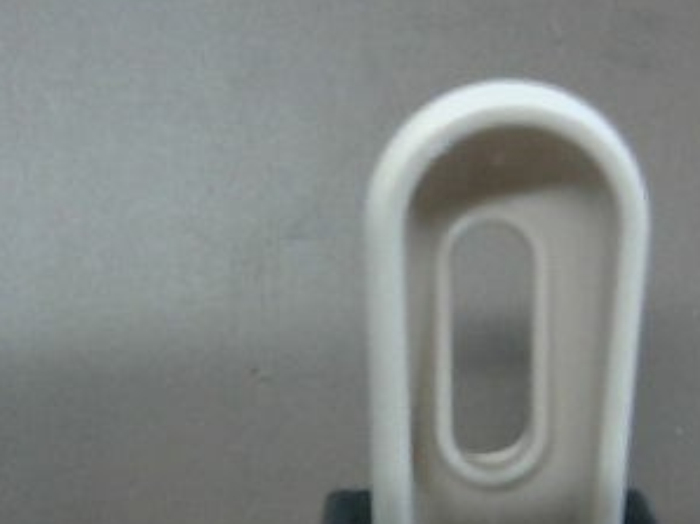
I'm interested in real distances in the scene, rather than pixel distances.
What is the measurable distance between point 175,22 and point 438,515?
13.5cm

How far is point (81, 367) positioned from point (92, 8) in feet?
0.255

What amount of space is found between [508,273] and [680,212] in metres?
0.041

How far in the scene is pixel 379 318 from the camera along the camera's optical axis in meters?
0.131

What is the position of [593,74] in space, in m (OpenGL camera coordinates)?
(0.053, 0.041, -0.237)

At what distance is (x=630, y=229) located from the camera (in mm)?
136

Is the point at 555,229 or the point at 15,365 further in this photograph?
the point at 15,365

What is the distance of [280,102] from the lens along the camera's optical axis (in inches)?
9.37

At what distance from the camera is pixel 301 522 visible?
0.228 meters

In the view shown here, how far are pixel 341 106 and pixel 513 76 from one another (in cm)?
3.8

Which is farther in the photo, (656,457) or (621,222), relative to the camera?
(656,457)

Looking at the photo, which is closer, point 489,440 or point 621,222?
point 621,222

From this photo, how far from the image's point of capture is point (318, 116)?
0.780ft

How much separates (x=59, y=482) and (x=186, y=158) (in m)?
0.073

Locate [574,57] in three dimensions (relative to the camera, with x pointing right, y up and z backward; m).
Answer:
(0.049, 0.045, -0.238)

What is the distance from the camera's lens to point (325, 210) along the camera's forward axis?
23.6 cm

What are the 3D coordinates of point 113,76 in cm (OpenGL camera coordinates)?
(-5.1, 4.0, -23.9)

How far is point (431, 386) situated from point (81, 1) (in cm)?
13.8

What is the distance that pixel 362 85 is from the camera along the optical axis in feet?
0.782

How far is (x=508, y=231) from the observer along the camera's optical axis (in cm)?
23.0

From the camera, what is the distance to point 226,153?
0.237 meters
